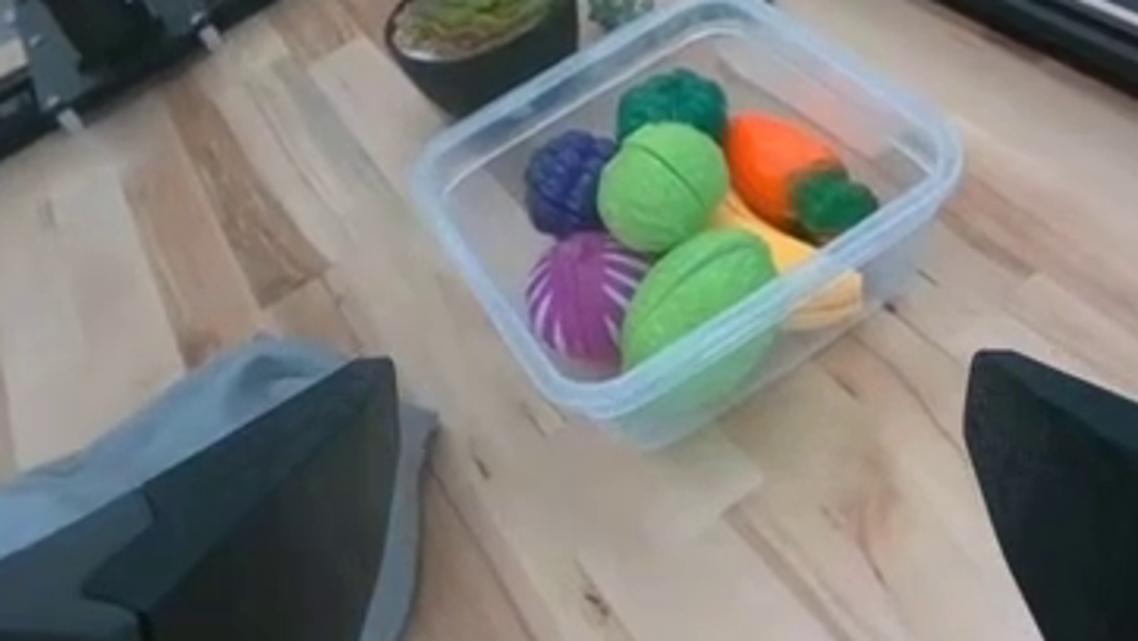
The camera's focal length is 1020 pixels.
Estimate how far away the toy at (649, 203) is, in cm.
37.9
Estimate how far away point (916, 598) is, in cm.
31.5
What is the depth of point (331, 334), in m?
0.473
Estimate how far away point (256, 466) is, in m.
0.078
